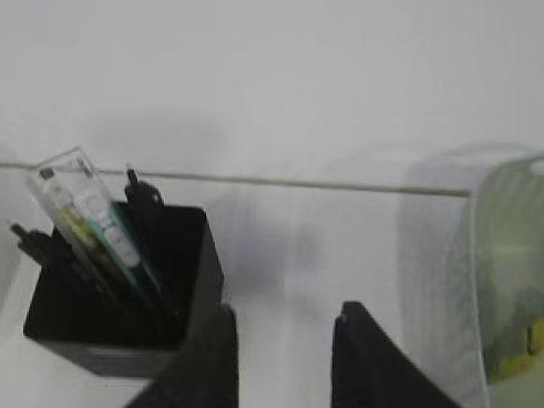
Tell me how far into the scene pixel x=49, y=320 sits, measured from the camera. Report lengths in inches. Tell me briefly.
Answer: The range from the camera to pixel x=49, y=320 is 10.3 in.
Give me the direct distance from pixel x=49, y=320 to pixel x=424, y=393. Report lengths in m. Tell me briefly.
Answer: distance from pixel x=49, y=320 to pixel x=424, y=393 is roughly 0.222 m
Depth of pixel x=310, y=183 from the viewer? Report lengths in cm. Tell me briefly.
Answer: Pixel x=310, y=183 sits 39.5 cm from the camera.
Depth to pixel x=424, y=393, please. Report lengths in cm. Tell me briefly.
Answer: The depth of pixel x=424, y=393 is 8.1 cm.
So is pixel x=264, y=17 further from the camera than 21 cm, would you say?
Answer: Yes.
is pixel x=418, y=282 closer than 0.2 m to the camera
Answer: No.
